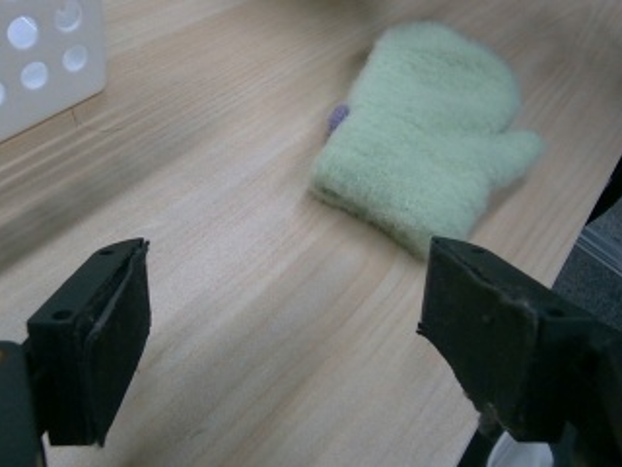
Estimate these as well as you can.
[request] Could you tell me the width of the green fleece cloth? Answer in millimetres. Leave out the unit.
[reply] 68
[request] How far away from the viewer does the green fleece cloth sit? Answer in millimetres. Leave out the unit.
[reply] 152
